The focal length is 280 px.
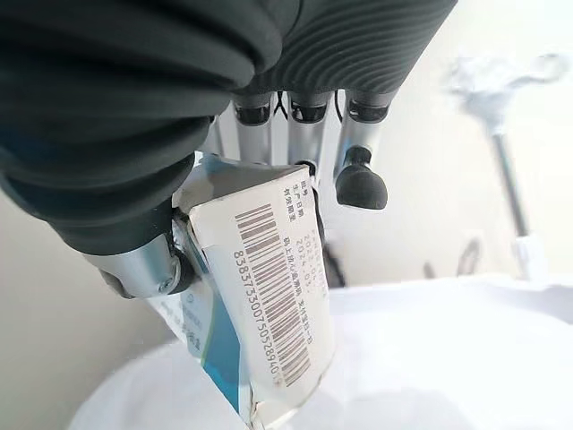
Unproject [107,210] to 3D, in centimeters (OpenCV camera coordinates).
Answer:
(-3.4, -0.1, 5.4)

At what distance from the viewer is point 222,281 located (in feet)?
0.268

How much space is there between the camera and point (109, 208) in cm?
5.4

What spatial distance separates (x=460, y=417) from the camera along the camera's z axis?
0.846 feet

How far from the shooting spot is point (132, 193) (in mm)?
56

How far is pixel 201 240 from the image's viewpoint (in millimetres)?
76

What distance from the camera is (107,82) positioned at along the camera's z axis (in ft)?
0.134

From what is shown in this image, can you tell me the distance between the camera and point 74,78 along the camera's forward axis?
0.039m

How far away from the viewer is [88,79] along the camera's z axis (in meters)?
0.039

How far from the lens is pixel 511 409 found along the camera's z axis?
0.251 meters
